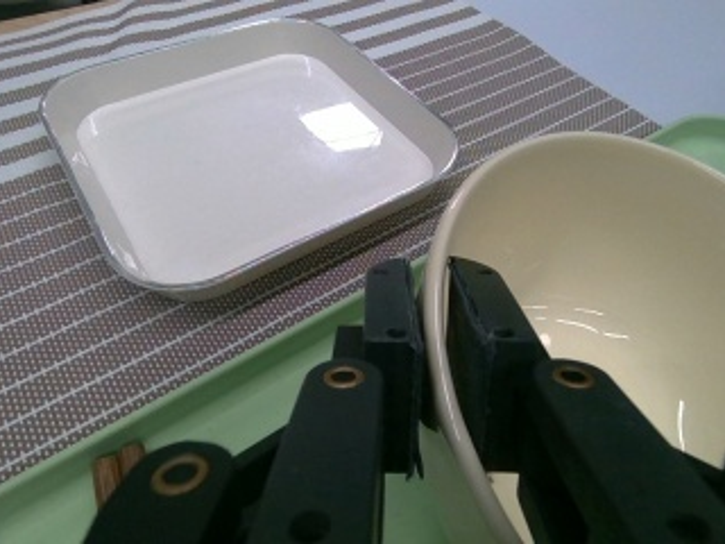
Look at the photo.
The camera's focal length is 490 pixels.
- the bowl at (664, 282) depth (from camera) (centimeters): 13.4
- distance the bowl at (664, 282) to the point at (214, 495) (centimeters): 13.1
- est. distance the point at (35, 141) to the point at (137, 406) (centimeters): 15.2
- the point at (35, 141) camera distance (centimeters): 23.2
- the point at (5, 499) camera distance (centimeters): 13.1
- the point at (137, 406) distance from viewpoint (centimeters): 15.7
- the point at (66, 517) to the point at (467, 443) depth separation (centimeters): 6.3
